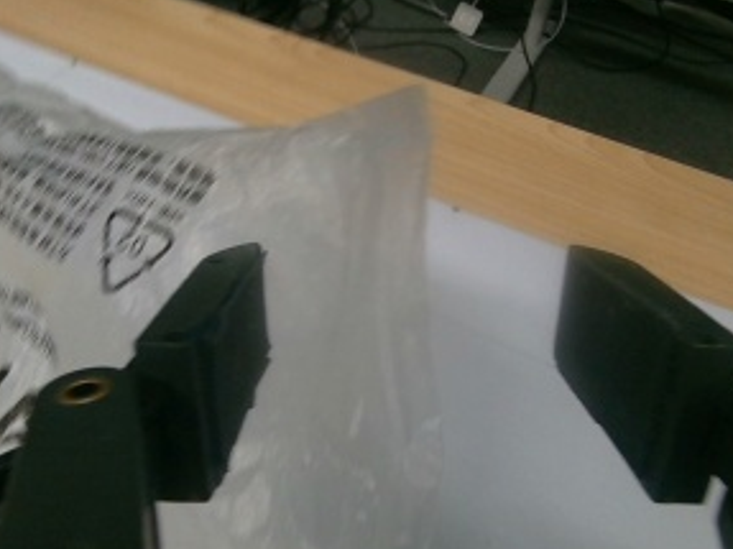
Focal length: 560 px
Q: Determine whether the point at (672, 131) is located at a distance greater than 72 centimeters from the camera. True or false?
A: true
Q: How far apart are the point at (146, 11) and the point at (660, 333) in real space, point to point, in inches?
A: 13.8 inches
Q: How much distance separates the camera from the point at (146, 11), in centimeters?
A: 33.1 centimeters
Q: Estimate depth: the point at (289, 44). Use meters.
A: 0.315 meters
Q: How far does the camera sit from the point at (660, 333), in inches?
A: 3.0 inches
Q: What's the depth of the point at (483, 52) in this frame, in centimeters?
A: 143.8 centimeters
